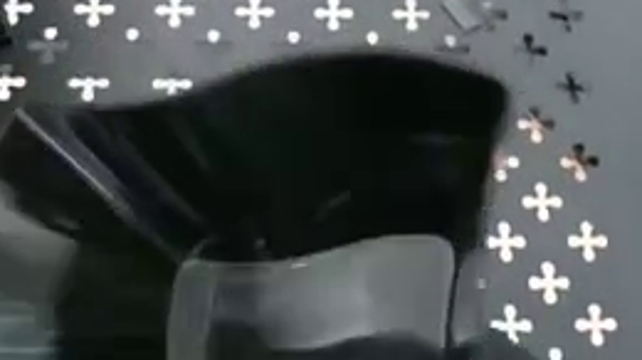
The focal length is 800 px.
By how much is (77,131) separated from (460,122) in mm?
71

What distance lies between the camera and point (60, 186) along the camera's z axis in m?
0.145

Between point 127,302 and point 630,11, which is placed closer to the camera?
point 127,302

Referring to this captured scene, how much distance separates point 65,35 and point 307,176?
57 millimetres

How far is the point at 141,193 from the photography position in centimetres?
14.5

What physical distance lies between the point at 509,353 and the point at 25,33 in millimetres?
116

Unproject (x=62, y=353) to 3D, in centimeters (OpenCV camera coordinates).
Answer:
(-4.4, 3.0, 13.6)

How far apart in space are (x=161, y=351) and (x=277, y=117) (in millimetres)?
47

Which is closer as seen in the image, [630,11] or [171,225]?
[171,225]

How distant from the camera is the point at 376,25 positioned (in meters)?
0.164

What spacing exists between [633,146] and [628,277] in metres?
0.027

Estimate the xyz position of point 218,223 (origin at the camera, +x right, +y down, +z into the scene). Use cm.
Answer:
(-1.8, 0.8, 14.5)

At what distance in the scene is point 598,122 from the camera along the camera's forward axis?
0.158 meters

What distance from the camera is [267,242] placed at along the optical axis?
144 millimetres

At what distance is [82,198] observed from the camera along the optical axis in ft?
0.474

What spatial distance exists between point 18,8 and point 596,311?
0.126 meters

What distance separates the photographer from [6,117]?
6.12 inches

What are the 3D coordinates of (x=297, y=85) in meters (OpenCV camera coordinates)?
(-0.004, -0.017, 0.150)

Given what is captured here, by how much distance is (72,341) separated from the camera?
0.138m

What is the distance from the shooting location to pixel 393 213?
0.146 m
